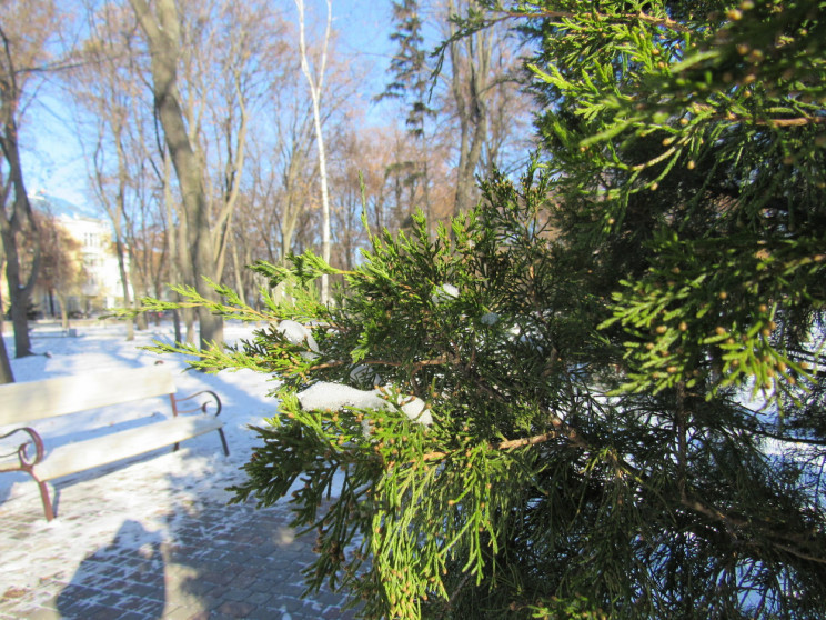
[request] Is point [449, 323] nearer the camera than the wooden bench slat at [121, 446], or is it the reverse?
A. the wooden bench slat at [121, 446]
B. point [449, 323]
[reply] B
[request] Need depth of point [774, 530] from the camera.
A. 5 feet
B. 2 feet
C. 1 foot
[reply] A
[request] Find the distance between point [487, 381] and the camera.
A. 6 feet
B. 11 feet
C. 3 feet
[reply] A
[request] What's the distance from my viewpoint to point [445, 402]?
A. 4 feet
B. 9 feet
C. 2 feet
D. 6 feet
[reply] D
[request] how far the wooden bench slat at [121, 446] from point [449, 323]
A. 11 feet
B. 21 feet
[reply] A
